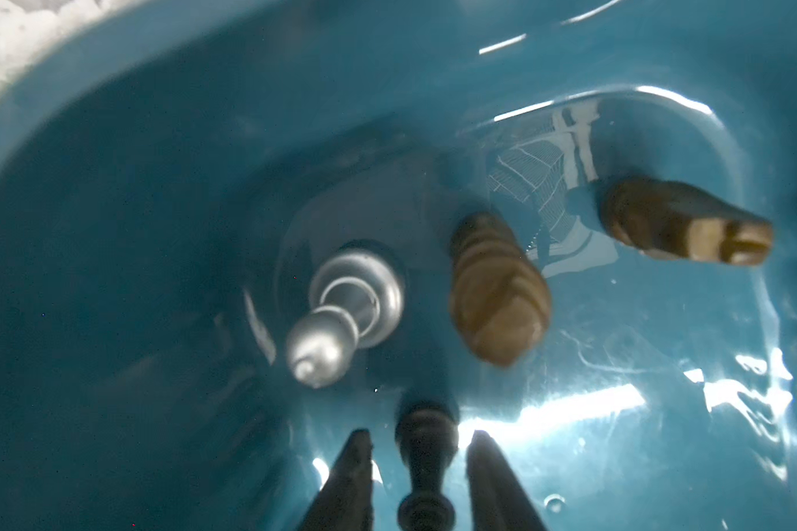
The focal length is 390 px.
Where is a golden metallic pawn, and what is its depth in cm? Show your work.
Position in the image: (659, 217)
Edges: (601, 211), (773, 234)
Apparent span = sqrt((773 - 601)^2 + (234 - 211)^2) = 174 px
Physical span: about 3.5 cm
Depth = focal length * physical span / apparent span = 390 * 3.5 / 174 = 7.8 cm
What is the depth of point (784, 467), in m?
0.10
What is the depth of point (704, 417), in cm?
10.4
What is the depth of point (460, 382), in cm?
10.8
